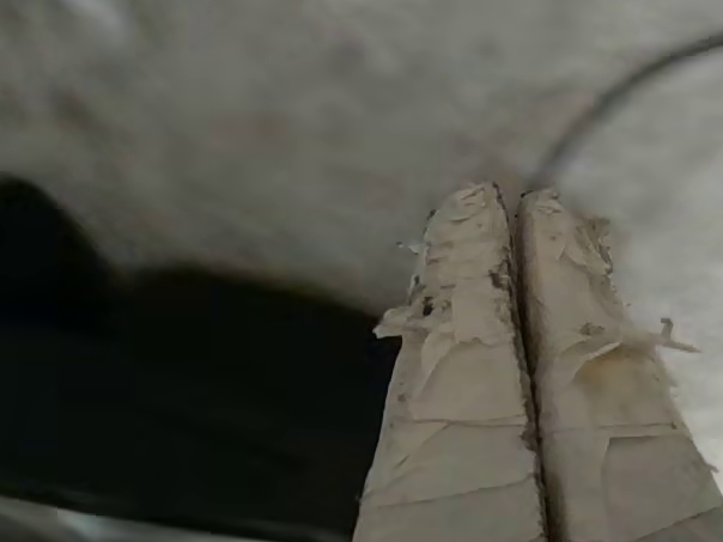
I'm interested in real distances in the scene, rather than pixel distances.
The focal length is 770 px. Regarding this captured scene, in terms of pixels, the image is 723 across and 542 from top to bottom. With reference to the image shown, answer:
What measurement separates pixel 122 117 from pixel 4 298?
121 millimetres

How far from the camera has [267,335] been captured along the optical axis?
46.5 cm

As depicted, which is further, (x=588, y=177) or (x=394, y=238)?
(x=394, y=238)

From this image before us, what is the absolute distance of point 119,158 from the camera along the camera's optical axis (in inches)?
19.16

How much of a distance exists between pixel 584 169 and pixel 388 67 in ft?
0.436

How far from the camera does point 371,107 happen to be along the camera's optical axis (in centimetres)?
44.3

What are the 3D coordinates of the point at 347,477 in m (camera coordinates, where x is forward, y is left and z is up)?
(0.355, 0.006, -0.095)

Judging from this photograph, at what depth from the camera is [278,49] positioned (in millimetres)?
426

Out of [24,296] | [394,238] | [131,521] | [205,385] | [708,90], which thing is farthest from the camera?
[394,238]

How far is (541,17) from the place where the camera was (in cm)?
39.5

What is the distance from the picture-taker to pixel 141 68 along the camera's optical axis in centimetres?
44.4

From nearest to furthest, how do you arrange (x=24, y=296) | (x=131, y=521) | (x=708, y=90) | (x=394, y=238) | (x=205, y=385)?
1. (x=131, y=521)
2. (x=205, y=385)
3. (x=708, y=90)
4. (x=24, y=296)
5. (x=394, y=238)

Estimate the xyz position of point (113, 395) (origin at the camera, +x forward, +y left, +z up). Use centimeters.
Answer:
(33.6, 10.4, -5.2)

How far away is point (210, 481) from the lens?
330 mm

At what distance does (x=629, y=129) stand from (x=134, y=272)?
341 millimetres

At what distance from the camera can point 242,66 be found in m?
0.436

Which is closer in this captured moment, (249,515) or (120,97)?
(249,515)

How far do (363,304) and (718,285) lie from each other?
0.247 meters

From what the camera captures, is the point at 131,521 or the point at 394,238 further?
the point at 394,238

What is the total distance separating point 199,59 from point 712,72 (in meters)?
0.284

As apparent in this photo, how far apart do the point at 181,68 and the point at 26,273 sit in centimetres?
14.6

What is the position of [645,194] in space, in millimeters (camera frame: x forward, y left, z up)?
(461, -176, 47)

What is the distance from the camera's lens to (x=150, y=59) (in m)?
0.439
